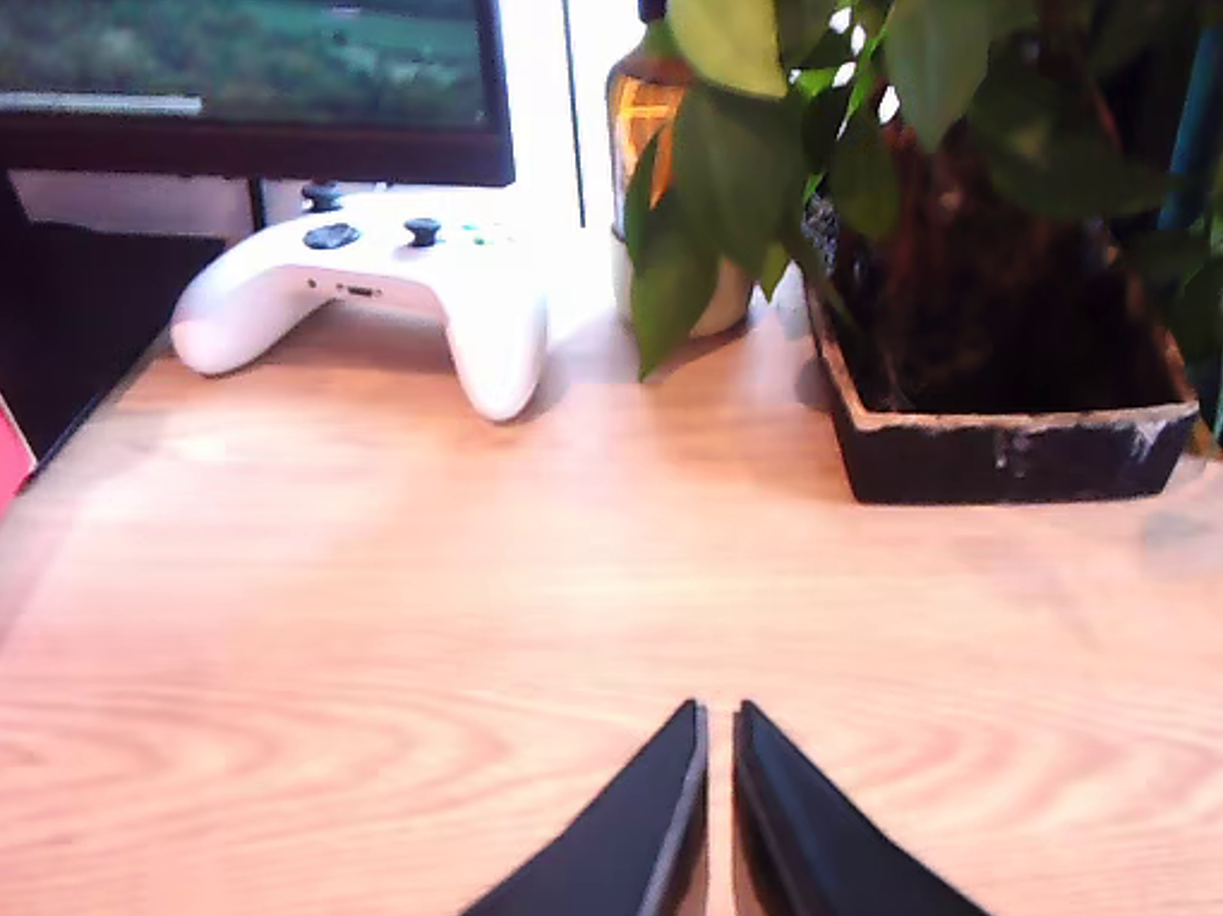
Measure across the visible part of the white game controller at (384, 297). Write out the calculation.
Real span ≈ 14.3 cm
Opposite edges: (207, 269), (545, 323)
Span in the image = √((545 − 207)² + (323 − 269)²) = 342 px
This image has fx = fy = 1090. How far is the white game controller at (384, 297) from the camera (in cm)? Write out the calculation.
Depth = focal length × real span / span in the image = 1090 × 14.3 / 342 = 45.6 cm
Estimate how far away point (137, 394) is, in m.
0.45
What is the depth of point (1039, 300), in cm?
43.5
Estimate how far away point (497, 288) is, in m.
0.43
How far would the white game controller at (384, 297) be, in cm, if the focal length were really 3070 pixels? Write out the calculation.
Depth = focal length × real span / span in the image = 3070 × 14.3 / 342 = 128.4 cm
